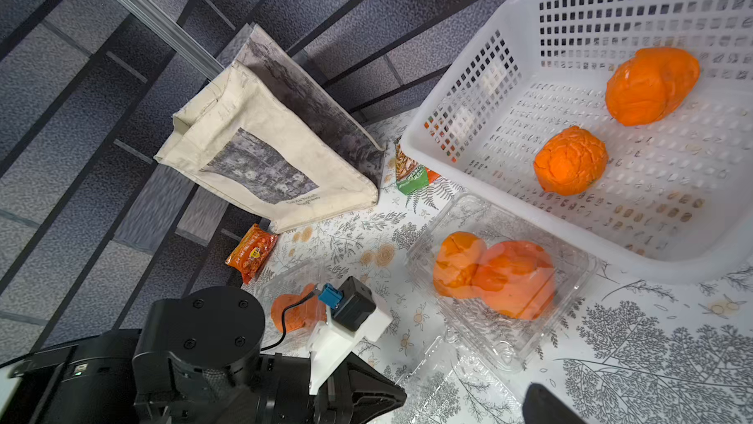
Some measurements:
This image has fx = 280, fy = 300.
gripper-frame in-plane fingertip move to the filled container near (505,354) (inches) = 5 right, then 6 down
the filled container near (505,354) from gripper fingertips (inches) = 10
